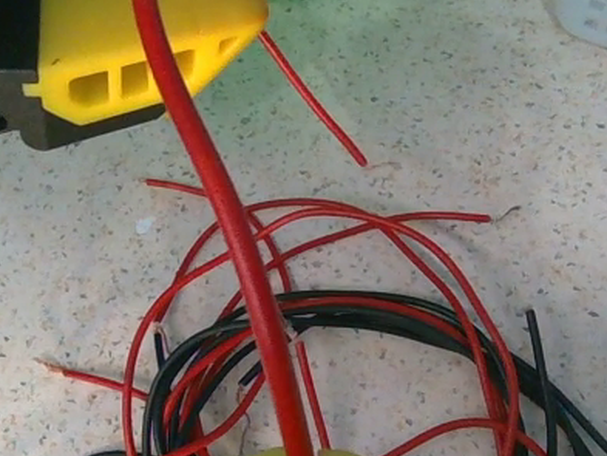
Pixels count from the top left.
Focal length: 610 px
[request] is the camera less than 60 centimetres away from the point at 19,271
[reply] yes
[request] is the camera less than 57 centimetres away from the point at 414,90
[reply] yes
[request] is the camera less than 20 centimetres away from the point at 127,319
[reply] no
